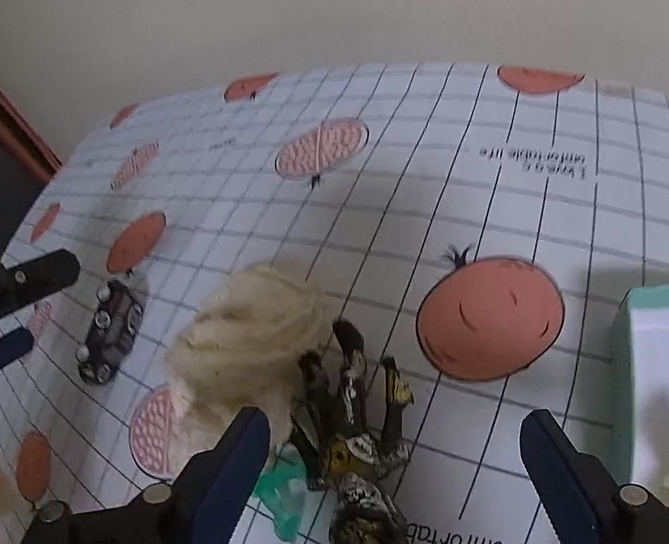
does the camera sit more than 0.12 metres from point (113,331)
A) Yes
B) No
A
